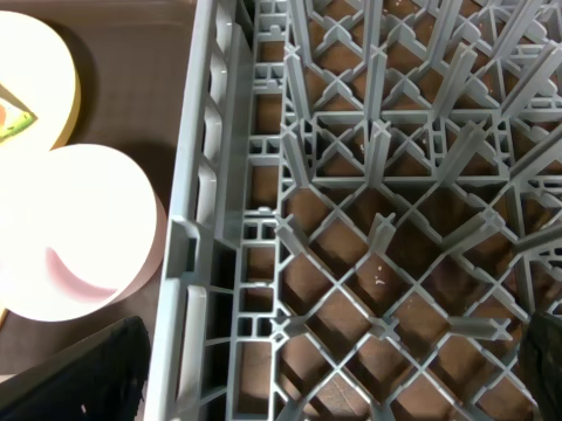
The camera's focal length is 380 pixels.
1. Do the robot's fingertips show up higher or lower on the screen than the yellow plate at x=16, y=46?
lower
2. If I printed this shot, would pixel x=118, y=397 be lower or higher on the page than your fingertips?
lower
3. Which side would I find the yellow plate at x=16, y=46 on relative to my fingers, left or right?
left
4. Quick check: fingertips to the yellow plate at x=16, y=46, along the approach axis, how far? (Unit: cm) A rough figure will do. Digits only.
29
